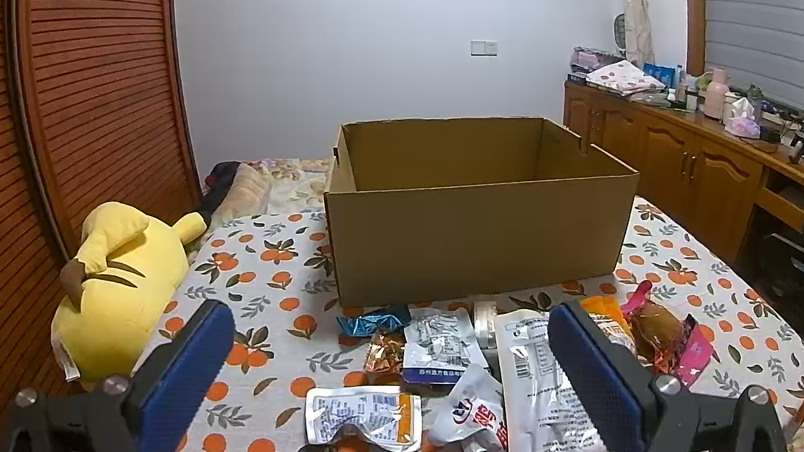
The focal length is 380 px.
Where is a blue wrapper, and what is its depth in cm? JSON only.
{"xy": [387, 319], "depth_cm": 31.5}
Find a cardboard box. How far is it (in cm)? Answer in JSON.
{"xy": [438, 209], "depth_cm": 31.0}
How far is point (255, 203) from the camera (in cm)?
105.2
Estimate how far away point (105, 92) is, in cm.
71.9
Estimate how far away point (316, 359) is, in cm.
29.1
